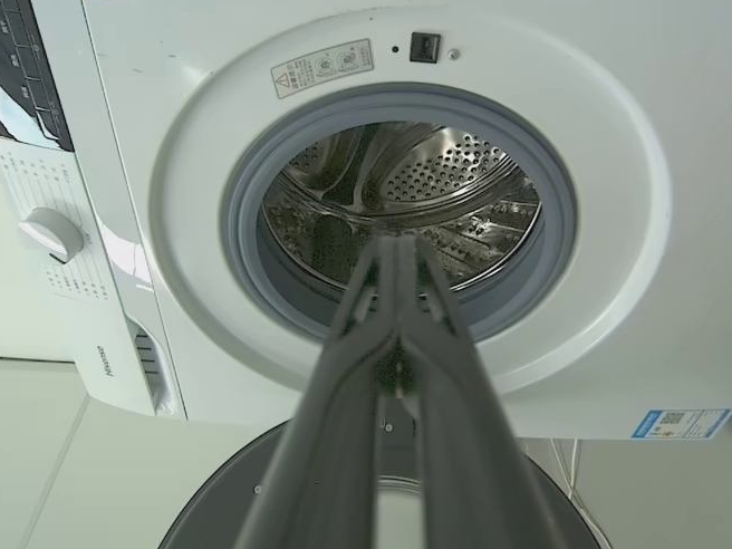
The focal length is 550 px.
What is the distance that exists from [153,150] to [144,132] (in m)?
0.017

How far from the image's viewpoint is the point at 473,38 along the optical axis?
0.394m

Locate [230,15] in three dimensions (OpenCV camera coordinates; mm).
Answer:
(-95, -180, 372)

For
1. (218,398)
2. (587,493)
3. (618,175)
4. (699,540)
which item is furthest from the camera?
(587,493)

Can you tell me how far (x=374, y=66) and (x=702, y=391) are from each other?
22.44 inches

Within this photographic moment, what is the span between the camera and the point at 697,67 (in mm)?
387

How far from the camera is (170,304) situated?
57.7 cm

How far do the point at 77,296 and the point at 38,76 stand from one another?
254 millimetres

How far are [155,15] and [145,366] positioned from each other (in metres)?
0.410

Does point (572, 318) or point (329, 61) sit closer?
point (329, 61)

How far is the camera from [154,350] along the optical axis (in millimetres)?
633

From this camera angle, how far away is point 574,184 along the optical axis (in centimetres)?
48.6

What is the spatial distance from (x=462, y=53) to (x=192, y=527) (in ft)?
1.692

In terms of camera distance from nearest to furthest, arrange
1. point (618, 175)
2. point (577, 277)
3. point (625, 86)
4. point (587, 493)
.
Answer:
point (625, 86) → point (618, 175) → point (577, 277) → point (587, 493)

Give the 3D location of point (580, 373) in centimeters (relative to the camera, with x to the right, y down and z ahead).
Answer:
(25.1, 11.5, 64.8)

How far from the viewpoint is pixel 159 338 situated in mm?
619

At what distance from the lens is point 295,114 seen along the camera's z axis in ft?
1.466

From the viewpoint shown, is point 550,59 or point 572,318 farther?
point 572,318

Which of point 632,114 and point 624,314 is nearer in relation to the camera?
point 632,114

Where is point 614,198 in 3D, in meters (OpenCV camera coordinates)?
(0.226, -0.070, 0.491)

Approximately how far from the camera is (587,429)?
2.377ft

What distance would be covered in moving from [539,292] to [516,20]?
0.301 meters

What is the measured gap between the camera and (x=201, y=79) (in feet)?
1.335
